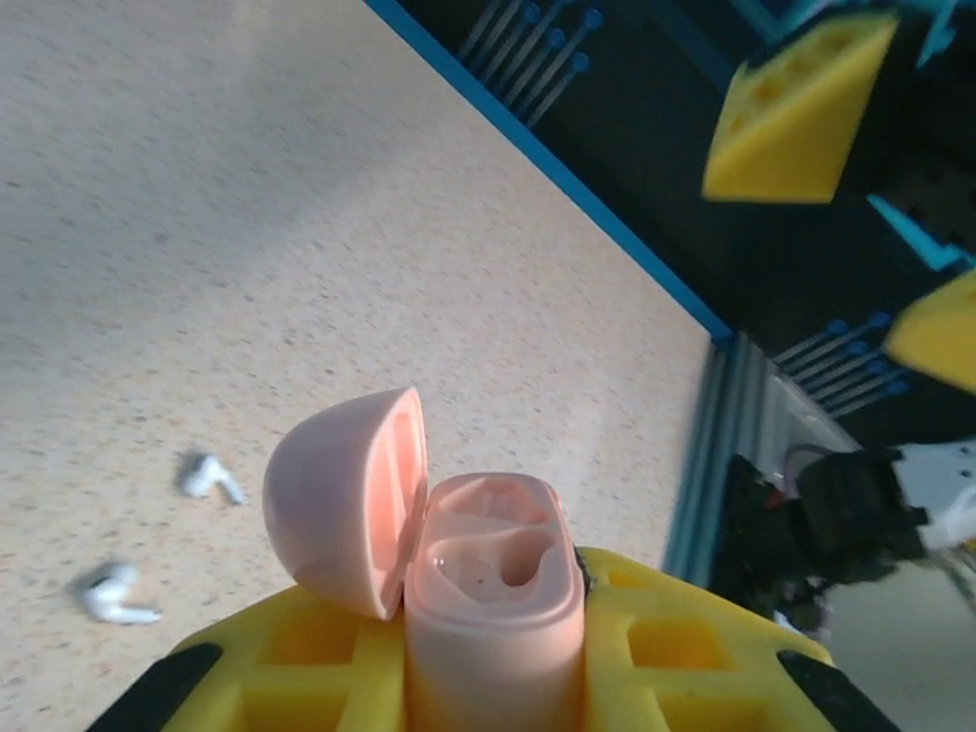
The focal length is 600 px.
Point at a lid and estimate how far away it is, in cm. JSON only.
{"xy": [346, 473], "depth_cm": 6.9}
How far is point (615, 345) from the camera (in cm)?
57.6
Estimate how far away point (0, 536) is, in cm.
24.9
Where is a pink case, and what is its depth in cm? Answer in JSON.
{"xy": [479, 560], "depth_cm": 7.8}
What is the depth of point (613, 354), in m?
0.57
